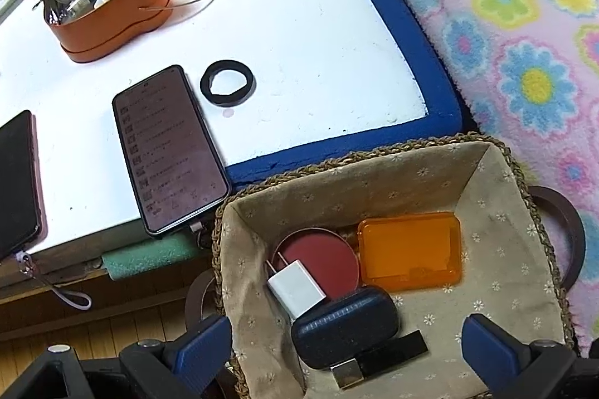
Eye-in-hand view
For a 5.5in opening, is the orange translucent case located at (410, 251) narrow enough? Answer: yes
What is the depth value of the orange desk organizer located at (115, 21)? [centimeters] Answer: 34.6cm
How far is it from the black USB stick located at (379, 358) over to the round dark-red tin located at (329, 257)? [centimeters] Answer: 9.5cm
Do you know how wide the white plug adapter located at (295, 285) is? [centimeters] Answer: 3.4cm
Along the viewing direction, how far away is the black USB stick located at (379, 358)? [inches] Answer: 13.0in
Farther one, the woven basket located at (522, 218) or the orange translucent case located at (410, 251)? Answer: the orange translucent case
